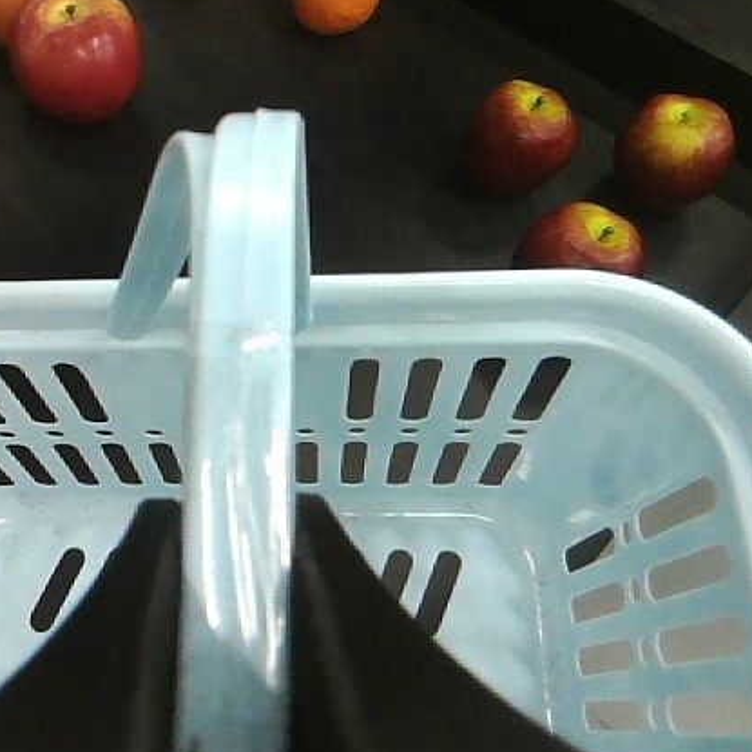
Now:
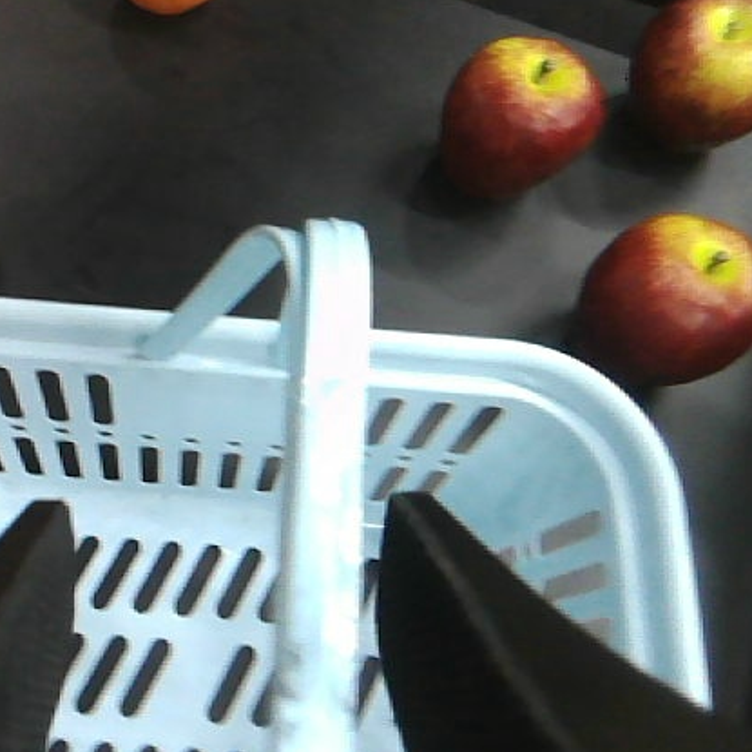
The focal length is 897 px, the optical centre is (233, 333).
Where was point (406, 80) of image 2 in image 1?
[466, 116]
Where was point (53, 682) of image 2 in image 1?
on the gripper
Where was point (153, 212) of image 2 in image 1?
hidden
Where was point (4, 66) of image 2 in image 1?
[202, 37]
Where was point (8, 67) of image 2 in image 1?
[204, 38]
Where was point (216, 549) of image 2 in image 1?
hidden
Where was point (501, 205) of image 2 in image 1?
[497, 203]
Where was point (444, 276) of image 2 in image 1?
[437, 230]
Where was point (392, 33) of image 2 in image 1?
[470, 88]
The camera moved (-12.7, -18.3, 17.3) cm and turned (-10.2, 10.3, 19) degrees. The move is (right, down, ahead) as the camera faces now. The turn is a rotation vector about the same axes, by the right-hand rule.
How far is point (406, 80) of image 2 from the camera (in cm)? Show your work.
Same point in image 1: (466, 116)
Lens distortion: small
With the camera's turn undone = (466, 116) rotated by (10.2, -10.3, -19) degrees = (199, -95)
Shift in x = 199 - 406 = -207 px
Pixels from centre = 199 - 233 = -34 px
Depth = (focal length · move right - pixels from centre · move ahead) / shift = (897 · (-12.7) - (-34) · 17.3) / (-207) = (-11391.9 - (-588.2)) / (-207) = -10803.7 / (-207) = 52.2 cm
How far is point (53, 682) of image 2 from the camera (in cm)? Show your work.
Same point in image 1: it moves with the camera, so can't triangulate
Estimated depth ≈ 11.1 cm
